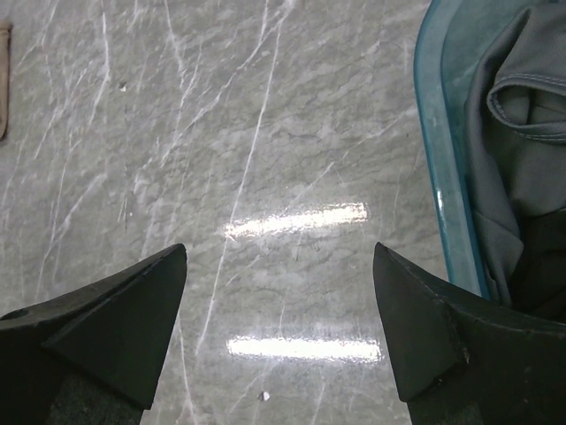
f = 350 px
Prompt: State the lateral offset of the cloth at [516, 106] with respect to the gripper tips.
A: right by 13 cm
B: left by 13 cm
Response: A

Prompt: Tell me whether the jaws would still fall short of the cloth at [516, 106] once pushed 3.9 cm along their axis.
A: No
B: Yes
Response: B

